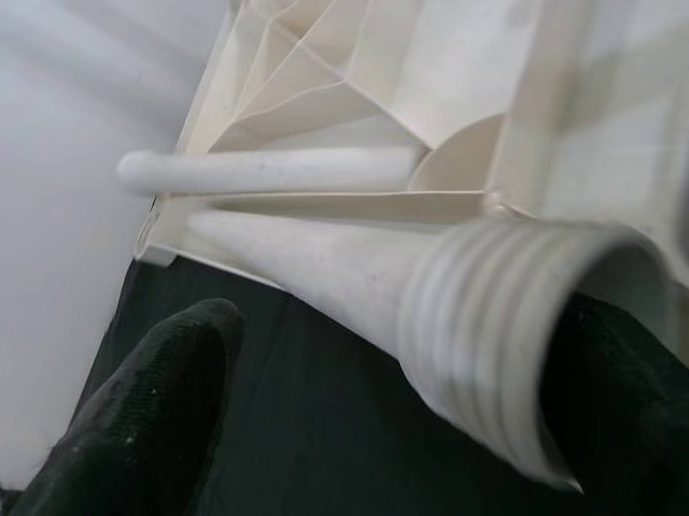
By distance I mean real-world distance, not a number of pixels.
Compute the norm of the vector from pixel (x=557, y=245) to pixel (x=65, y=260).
0.647 m

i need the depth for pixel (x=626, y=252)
0.074 m

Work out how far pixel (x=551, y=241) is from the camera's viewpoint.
0.071 m

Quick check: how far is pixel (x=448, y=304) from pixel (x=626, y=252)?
0.031 m

